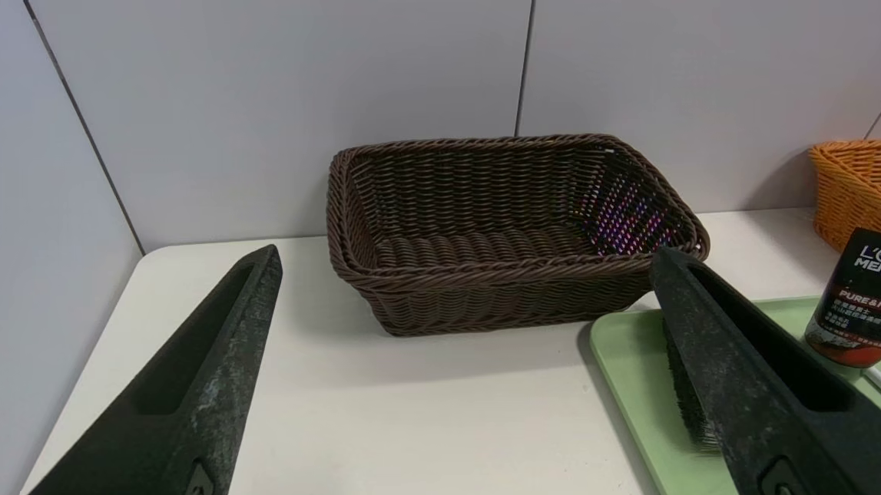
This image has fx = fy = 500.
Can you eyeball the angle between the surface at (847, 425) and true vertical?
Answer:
81°
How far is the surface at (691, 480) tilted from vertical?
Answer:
89°
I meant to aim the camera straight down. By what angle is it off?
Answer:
52°
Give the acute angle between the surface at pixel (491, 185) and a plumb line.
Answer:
6°
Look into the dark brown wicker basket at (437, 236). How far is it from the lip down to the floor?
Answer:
9.4 centimetres
